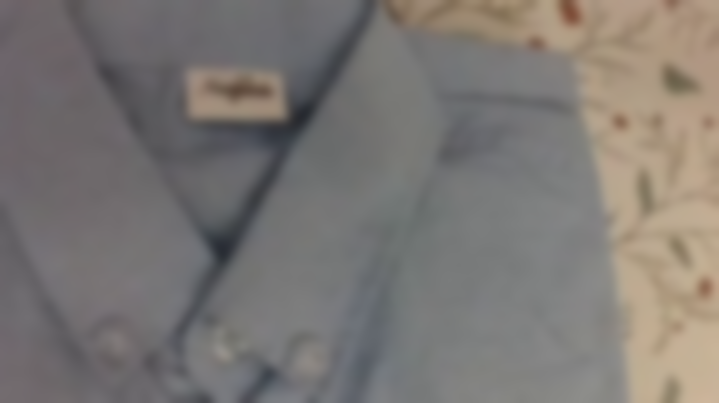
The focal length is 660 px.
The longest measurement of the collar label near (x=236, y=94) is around 3 centimetres.
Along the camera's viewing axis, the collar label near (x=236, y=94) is 21 centimetres out.
